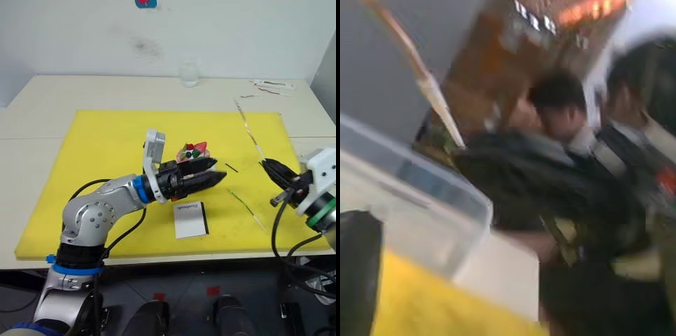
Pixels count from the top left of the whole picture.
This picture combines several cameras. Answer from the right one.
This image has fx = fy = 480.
Subtracting the depth of the surface at (459, 163) from that of the surface at (637, 247) gives 3 cm.
The surface at (647, 180) and the surface at (519, 142) sit about 6 cm from each other.
The segment joining the surface at (637, 247) and the surface at (532, 201) has a length of 5 cm.
